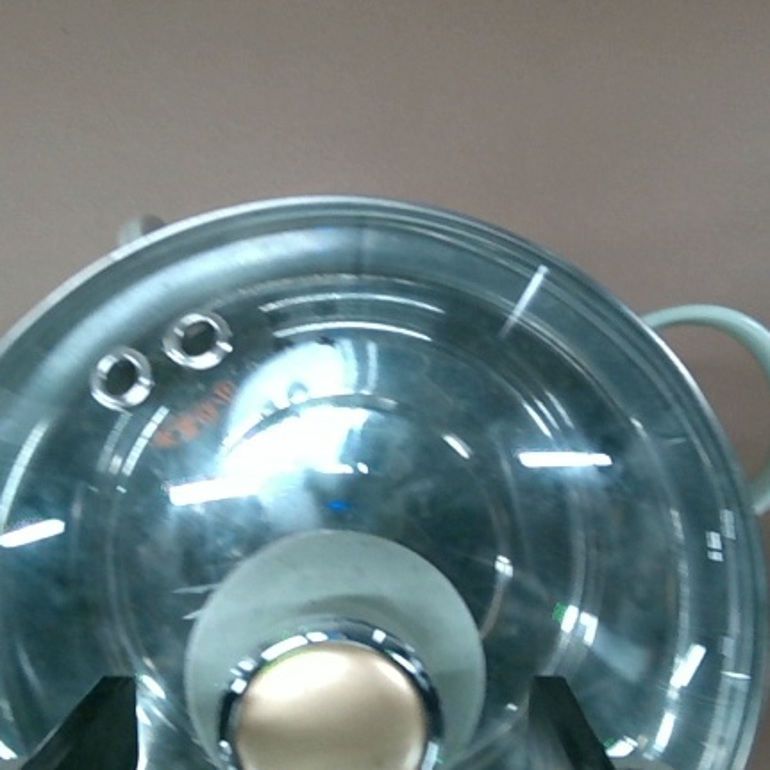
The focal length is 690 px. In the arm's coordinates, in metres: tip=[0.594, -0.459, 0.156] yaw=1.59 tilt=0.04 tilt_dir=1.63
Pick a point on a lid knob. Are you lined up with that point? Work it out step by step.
Lid knob: pixel (333, 731)
Spot straight below the gripper: (333, 692)
Offset right in the picture ≈ 0.000 m
Offset up in the picture ≈ 0.005 m (measured parallel to the ground, though from here the point appears below the landing spot)
Picture right, in the arm's axes = (cos(yaw), sin(yaw)) = (cos(1.59), sin(1.59)) = (-0.019, 1.000)
Picture up, in the arm's axes = (-sin(yaw), cos(yaw)) = (-1.000, -0.019)
Move = offset right × picture right + offset up × picture up = 0.000 × (-0.019, 1.000) + 0.005 × (-1.000, -0.019) = (-0.005, 0.000) m
New position = tip + move = (0.594, -0.459) + (-0.005, 0.000) = (0.589, -0.459) m
Distance to move = √((-0.005)² + 0.000²) = 0.005 m
Lined up (within 0.02 m)? 0.005 < 0.02, so yes
